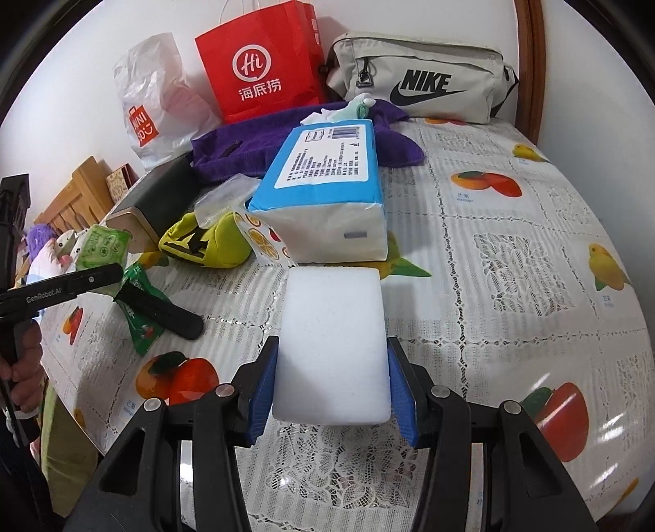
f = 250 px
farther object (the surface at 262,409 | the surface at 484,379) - the surface at 484,379
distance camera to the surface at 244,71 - 352 millimeters
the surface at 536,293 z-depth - 139 millimeters
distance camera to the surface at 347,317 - 115 millimeters
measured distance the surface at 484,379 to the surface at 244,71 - 588 millimeters
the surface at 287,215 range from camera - 154 millimeters
